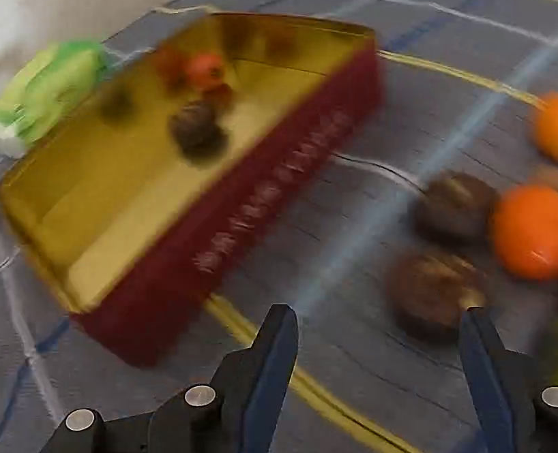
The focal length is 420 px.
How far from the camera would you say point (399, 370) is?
0.511 feet

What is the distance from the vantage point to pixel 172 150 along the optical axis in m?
0.30

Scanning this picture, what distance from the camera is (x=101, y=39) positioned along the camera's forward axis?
1000 mm

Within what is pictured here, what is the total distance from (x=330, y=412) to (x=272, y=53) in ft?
0.90

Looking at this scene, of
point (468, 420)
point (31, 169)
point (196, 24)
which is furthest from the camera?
point (196, 24)

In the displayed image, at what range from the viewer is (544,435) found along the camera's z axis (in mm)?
62

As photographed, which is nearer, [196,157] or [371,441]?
[371,441]

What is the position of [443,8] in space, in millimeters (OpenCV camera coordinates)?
(151, -214, 346)

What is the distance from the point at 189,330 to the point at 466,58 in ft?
0.89

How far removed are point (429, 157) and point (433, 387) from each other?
0.13m

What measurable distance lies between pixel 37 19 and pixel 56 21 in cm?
5.9

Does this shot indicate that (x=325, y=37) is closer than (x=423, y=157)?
No

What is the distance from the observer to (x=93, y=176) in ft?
0.99

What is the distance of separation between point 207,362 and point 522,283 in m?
0.14

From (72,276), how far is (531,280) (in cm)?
25.9

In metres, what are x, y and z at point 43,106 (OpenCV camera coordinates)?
(-0.235, -0.108, 0.350)

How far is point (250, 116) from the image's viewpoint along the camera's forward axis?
29.7 cm

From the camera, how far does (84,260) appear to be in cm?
25.3

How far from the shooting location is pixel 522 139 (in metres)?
0.21

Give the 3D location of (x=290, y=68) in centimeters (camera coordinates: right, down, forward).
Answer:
(0.6, -12.7, 32.3)

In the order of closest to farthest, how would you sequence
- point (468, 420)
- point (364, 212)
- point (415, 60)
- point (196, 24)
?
1. point (468, 420)
2. point (364, 212)
3. point (415, 60)
4. point (196, 24)

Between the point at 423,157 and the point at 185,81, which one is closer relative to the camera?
the point at 423,157

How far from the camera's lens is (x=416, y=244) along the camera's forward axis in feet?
0.62
